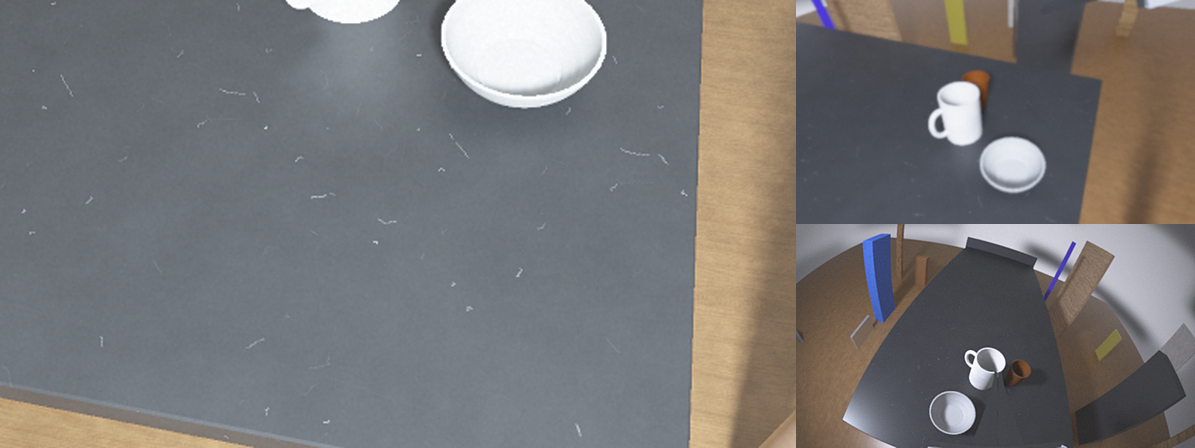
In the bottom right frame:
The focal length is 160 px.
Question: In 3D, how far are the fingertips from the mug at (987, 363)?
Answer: 34.0 cm

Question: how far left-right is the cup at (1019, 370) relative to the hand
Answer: 7.4 cm right

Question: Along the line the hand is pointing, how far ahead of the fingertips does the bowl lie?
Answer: 15.4 cm

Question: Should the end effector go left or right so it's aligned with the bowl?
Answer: left

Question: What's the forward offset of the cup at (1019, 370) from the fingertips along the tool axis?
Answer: 30.9 cm

